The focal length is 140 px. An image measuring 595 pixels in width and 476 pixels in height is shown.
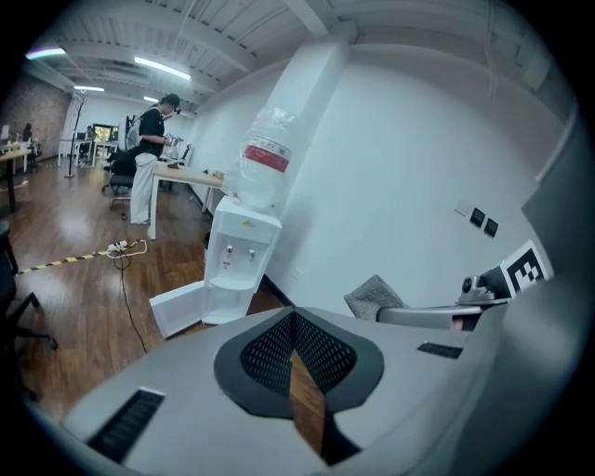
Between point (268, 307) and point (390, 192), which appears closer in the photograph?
point (390, 192)

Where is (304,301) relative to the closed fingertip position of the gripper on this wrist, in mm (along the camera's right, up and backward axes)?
(72, -530, -1058)

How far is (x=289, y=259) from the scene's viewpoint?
1258mm

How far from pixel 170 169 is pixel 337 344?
2073mm

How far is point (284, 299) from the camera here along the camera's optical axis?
1.29m

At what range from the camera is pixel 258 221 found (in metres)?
0.59

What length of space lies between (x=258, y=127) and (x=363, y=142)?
0.77 m

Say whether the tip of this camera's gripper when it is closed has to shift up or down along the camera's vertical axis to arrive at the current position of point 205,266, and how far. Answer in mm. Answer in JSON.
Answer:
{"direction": "down", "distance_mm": 98}

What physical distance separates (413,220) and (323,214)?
24.31 inches

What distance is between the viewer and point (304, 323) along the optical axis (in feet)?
0.28

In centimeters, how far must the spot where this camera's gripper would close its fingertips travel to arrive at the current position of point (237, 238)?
57.0

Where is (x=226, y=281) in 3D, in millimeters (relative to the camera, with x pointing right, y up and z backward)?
(-370, -246, -691)

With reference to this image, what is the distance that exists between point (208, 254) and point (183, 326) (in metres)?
0.59

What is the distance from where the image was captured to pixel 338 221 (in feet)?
3.23

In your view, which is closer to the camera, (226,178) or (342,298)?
(226,178)

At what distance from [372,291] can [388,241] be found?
0.81 metres

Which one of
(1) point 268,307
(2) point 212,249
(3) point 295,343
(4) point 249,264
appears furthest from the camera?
(1) point 268,307

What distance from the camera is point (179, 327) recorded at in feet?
2.08

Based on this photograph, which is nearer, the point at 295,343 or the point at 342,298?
the point at 295,343

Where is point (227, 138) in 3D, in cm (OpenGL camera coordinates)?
(-112.8, 162.3, -192.1)

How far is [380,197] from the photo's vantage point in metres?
0.81

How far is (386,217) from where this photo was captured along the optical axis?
79.3cm

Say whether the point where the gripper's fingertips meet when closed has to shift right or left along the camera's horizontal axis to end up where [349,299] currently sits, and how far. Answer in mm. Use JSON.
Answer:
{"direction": "right", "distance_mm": 61}

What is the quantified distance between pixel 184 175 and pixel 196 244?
827 mm

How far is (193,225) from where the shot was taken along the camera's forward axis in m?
1.80

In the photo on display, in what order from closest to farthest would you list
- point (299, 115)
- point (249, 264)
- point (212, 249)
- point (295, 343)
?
point (295, 343) < point (212, 249) < point (249, 264) < point (299, 115)

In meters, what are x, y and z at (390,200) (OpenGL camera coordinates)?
(0.602, 0.223, -0.772)
